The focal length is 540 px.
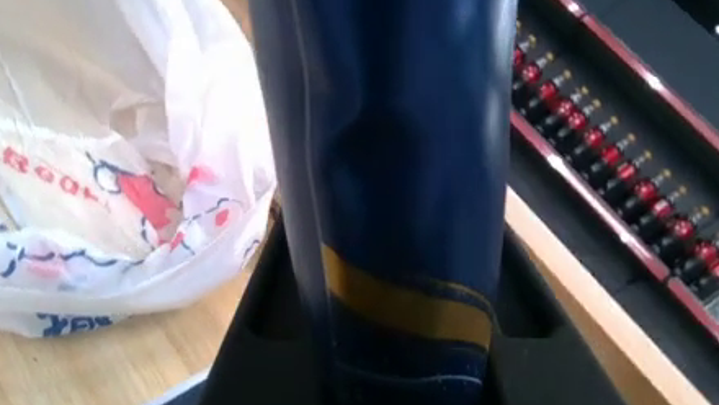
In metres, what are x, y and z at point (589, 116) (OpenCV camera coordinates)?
(0.945, -0.354, 2.232)

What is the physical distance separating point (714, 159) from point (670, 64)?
1.427 feet

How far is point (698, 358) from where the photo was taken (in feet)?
6.010

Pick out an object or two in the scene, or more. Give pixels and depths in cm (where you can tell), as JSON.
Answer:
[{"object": "shopping bag", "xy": [38, 152], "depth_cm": 29.3}, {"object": "blue pouch", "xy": [386, 120]}]

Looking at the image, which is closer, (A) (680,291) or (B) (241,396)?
(B) (241,396)

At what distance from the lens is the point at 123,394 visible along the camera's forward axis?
22.1 centimetres

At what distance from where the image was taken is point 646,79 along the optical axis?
6.905 ft

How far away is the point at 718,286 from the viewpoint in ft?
6.889

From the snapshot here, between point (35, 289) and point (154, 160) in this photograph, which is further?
point (154, 160)

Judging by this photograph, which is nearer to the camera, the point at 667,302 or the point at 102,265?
the point at 102,265

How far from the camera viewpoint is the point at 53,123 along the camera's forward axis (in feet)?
1.066

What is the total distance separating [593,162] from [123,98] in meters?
2.144

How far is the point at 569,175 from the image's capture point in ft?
6.850

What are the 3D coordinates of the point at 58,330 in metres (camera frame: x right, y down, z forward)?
(-0.122, 0.052, 0.210)

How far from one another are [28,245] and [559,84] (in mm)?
2330

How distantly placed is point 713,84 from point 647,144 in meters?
0.365

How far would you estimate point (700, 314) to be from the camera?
6.398ft

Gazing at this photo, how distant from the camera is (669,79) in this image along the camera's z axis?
223.0 centimetres
